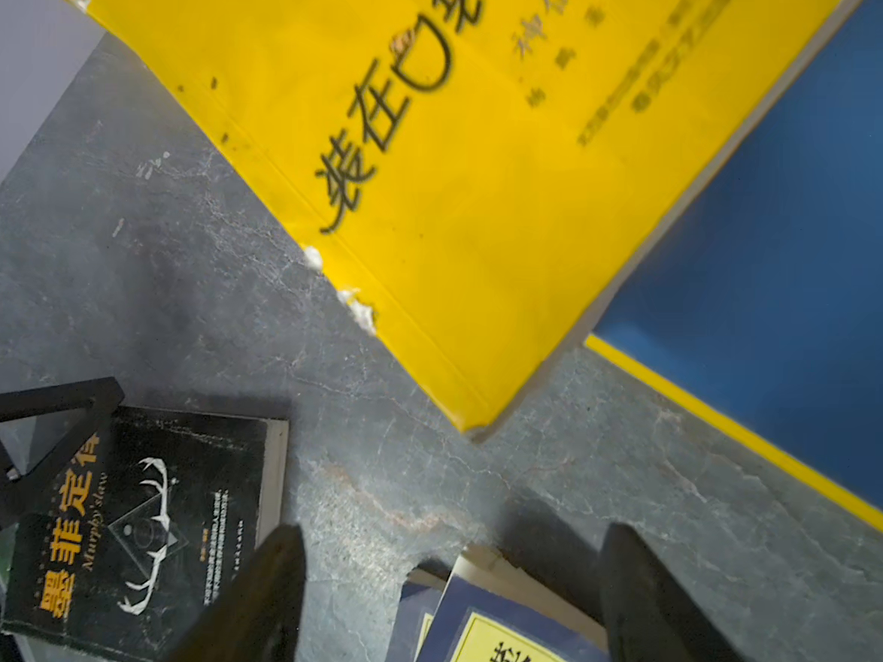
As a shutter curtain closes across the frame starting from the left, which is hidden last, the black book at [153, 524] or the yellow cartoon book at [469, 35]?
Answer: the yellow cartoon book
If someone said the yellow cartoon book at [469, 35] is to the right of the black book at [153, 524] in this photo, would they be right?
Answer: yes
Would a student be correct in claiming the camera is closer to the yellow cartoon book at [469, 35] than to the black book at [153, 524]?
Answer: yes
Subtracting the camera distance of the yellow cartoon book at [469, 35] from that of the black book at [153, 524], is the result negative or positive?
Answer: positive
